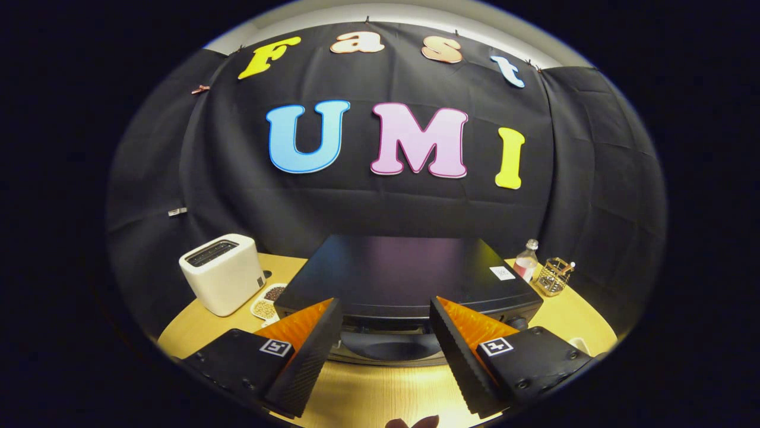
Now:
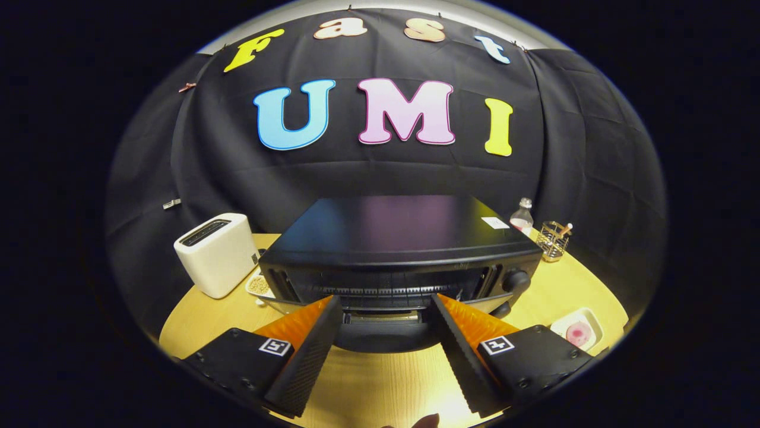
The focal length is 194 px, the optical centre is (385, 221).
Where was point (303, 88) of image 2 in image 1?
[317, 107]
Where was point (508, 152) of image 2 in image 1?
[517, 185]
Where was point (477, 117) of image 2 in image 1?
[489, 147]
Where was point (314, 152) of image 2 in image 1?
[325, 178]
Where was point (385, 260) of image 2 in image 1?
[396, 314]
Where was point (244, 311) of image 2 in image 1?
hidden
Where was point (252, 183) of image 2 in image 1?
[260, 202]
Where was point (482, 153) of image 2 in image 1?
[492, 186]
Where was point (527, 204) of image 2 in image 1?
[533, 246]
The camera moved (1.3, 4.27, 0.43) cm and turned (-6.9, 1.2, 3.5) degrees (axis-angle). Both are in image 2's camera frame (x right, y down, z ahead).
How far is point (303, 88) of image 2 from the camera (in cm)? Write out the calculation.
In image 1: (317, 107)
Lens distortion: too large to triangulate
Depth by eye ~ 49.5 cm
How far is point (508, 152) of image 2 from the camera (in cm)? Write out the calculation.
In image 1: (517, 185)
Lens distortion: too large to triangulate
Depth by eye ~ 68.4 cm
